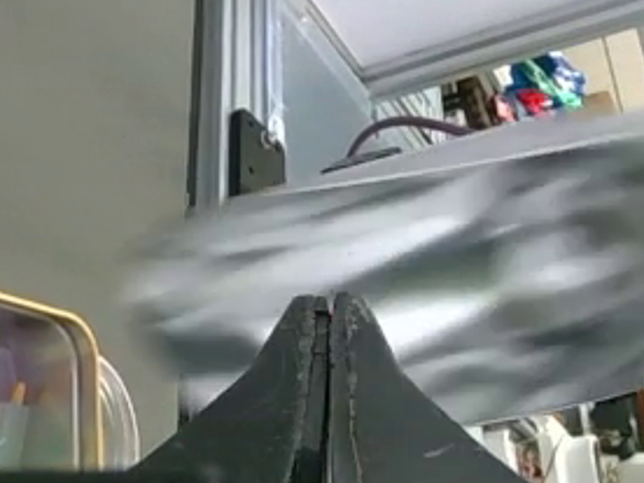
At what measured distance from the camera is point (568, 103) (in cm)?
233.1

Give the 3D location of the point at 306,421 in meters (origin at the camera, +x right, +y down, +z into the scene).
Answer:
(-0.001, 0.018, 0.092)

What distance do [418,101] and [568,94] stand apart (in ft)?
4.18

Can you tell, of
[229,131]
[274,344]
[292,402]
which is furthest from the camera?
[229,131]

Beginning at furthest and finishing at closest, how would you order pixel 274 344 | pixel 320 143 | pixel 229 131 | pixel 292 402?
pixel 320 143 > pixel 229 131 > pixel 274 344 > pixel 292 402

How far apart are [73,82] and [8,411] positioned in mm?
200

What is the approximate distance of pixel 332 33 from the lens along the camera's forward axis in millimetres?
918

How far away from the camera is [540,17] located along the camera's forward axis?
915mm

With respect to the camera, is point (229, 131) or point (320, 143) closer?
point (229, 131)

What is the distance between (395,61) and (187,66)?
394mm

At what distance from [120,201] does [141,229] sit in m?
0.02

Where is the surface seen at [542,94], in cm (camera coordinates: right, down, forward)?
(55.4, -37.0, 227.1)

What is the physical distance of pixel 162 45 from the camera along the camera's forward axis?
1.965 ft

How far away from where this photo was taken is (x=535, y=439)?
4.020 ft

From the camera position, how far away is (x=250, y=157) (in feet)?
2.15

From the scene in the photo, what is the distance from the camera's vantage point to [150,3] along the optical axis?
0.60m

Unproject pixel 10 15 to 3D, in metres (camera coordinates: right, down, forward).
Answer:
(-0.158, -0.115, 0.456)

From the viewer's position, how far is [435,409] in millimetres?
95

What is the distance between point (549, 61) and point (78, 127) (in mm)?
1903

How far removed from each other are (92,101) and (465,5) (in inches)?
19.55

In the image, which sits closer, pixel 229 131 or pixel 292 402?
pixel 292 402

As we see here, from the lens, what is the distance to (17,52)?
1.497 ft

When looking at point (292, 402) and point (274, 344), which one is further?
point (274, 344)
